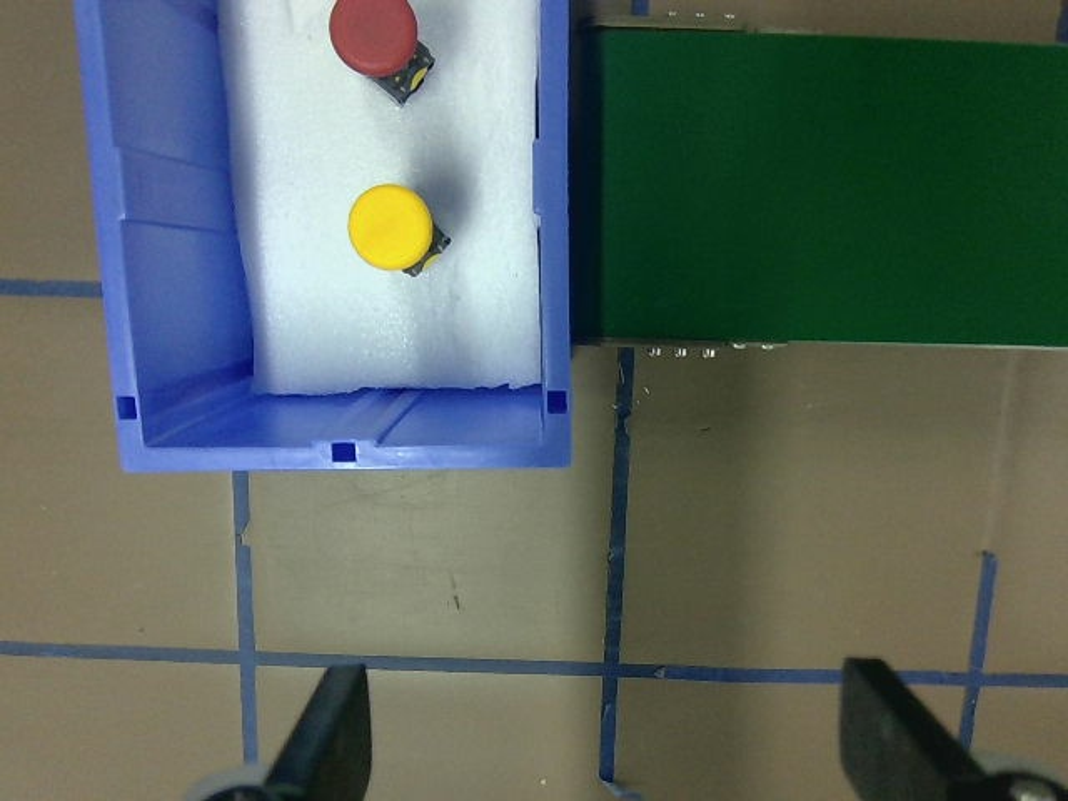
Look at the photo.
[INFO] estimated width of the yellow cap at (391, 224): 4 centimeters
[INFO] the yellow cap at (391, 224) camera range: 35 centimeters
